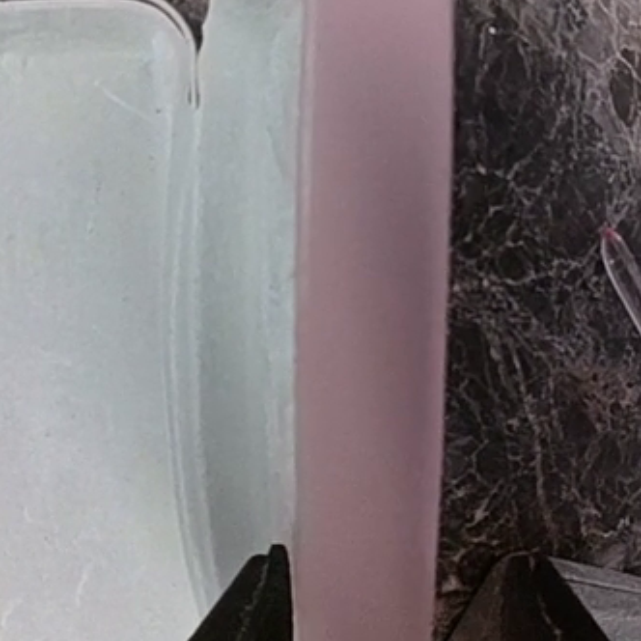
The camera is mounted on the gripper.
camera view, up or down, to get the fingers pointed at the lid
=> up
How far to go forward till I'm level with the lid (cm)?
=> 4.8cm
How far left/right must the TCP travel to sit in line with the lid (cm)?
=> 4.8cm to the left
